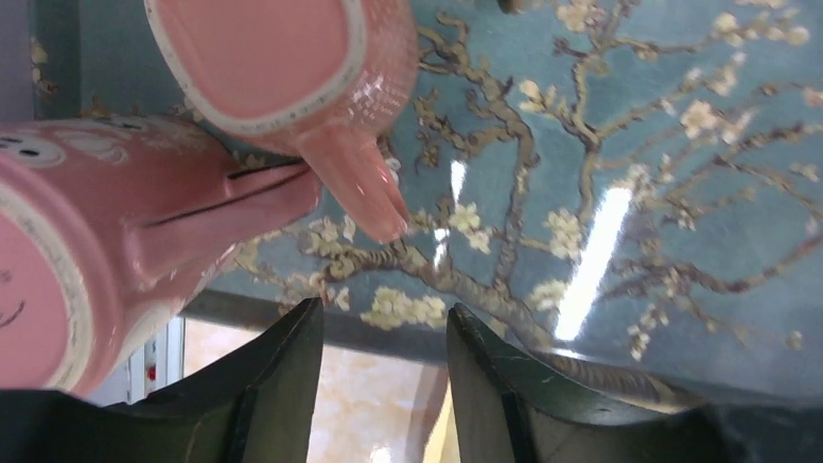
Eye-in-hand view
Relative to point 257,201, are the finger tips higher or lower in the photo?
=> lower
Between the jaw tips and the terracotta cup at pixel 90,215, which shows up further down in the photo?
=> the jaw tips
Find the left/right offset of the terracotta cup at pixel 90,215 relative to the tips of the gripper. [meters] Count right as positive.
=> -0.077
